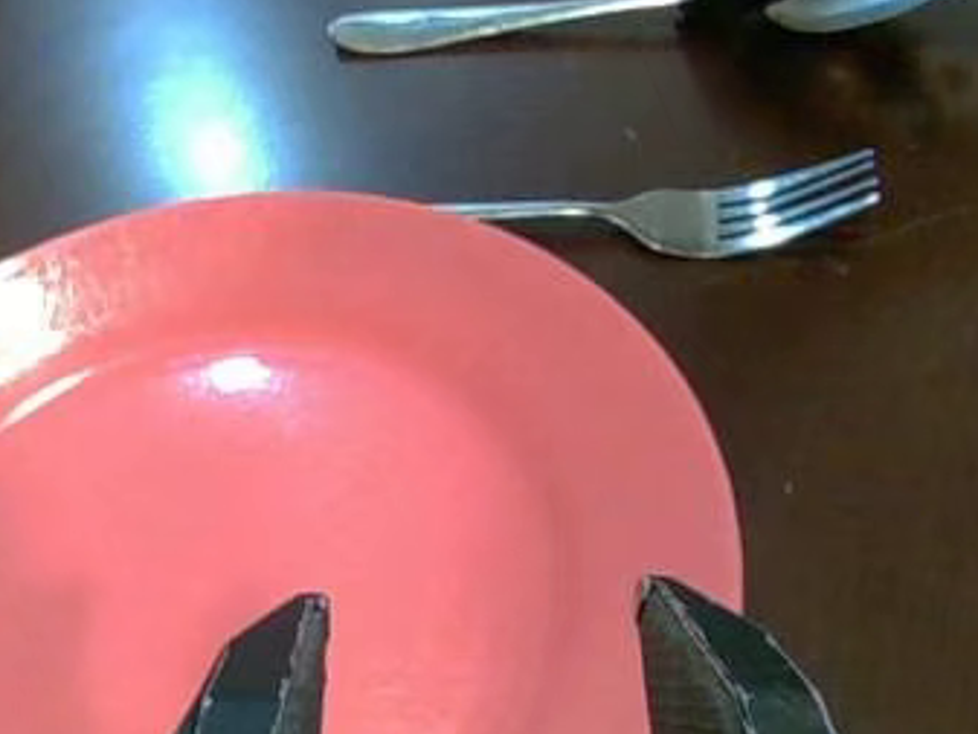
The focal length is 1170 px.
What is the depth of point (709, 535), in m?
0.215
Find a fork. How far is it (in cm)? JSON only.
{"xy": [753, 216], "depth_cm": 28.3}
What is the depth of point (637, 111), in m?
0.323
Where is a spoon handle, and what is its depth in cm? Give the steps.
Position in the image: (372, 33)
Edge pixels: (329, 37), (667, 10)
Span in the image = sqrt((667 - 329)^2 + (37 - 10)^2) = 339 px
True span ≈ 10.4 cm
Distance from the camera = focal length * true span / span in the image = 1170 * 10.4 / 339 = 35.9 cm
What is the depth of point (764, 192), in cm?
28.5
